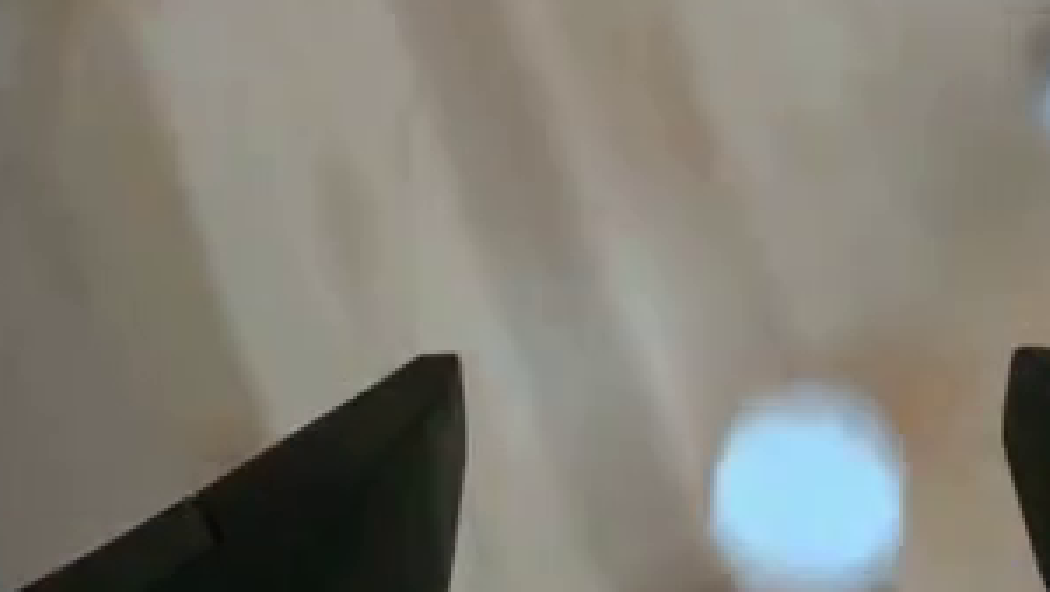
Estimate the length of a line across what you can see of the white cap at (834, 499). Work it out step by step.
Actual size ≈ 4.3 cm
Endpoints: (712, 499), (904, 499)
Size in the image = 904 - 712 = 192 px
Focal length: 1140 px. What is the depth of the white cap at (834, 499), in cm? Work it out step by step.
Distance = focal length * actual size / size in the image = 1140 * 4.3 / 192 = 25.5 cm
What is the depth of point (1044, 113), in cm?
30.6
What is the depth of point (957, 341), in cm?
31.2
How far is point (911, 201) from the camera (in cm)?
31.5
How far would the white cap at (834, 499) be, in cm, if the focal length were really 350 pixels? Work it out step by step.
Distance = focal length * actual size / size in the image = 350 * 4.3 / 192 = 7.8 cm
